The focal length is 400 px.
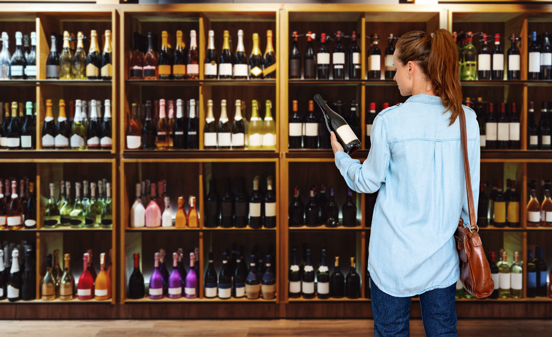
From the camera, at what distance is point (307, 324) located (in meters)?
2.51

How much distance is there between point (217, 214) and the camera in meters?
2.63

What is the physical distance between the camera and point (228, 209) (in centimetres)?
259

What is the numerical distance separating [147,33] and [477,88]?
2335mm

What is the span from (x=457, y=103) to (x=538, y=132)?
6.43ft

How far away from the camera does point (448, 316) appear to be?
1204 millimetres

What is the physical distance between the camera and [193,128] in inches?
103

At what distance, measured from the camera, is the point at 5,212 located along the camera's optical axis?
263cm

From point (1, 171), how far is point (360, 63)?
2573 millimetres

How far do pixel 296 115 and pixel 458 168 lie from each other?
1.49 m

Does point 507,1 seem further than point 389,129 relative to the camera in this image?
Yes

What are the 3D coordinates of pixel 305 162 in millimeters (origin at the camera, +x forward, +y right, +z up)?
(2855, 209, 41)

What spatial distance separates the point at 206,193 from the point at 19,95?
4.95 ft

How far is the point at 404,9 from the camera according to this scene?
2.48m

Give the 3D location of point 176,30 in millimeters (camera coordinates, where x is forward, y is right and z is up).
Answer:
(2803, -696, 968)

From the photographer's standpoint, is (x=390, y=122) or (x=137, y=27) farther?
(x=137, y=27)

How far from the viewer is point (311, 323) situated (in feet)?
8.30

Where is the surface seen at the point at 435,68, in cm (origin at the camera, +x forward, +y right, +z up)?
(115, 46, 29)

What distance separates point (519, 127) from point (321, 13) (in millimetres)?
1455

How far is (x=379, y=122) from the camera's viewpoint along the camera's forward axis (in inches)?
46.6

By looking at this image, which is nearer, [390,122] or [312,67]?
[390,122]
